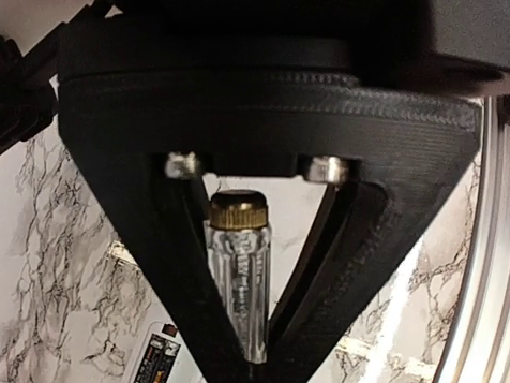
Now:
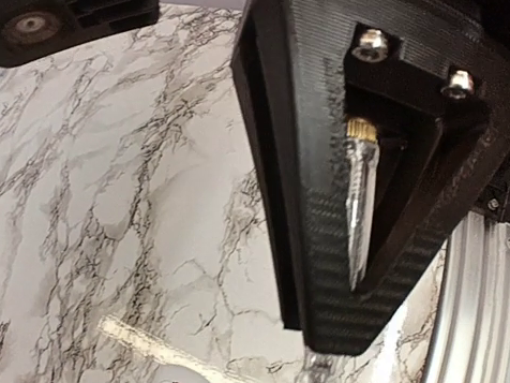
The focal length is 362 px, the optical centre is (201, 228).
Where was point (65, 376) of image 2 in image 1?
[49, 320]
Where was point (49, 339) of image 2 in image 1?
[30, 280]
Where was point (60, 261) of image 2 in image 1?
[38, 190]
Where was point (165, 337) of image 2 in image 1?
hidden
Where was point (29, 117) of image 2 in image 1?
hidden
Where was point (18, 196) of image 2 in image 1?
out of view
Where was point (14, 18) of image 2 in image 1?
moved
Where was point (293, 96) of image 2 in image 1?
moved
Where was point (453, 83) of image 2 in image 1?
moved
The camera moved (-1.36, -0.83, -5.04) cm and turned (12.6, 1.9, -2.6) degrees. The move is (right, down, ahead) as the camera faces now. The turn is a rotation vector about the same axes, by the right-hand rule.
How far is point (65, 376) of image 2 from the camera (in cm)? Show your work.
Same point in image 1: (49, 320)
Lens distortion: too large to triangulate
Estimated depth ~ 29.8 cm
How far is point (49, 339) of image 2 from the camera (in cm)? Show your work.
Same point in image 1: (30, 280)
Lens distortion: too large to triangulate
Estimated depth ~ 31.6 cm
